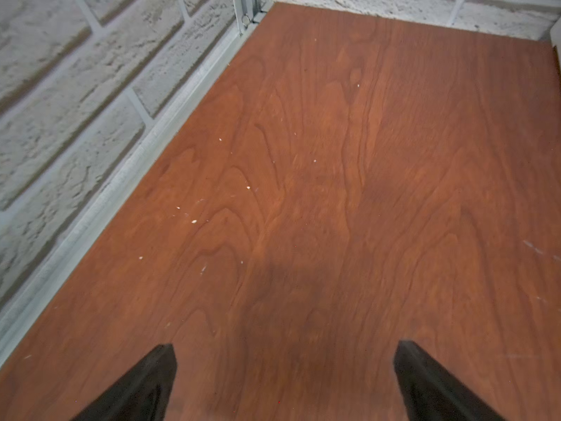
> Would you say the surface at (158, 241) or the surface at (335, 281) is farther from the camera?
the surface at (158, 241)
> How far away from the viewer does the surface at (335, 340) sit, in inches?
5.9 in
> Does the surface at (346, 77) sit beyond the 5 in mark from the camera?
yes
> How far away from the viewer does the surface at (459, 352) sit, in inches?
5.5 in
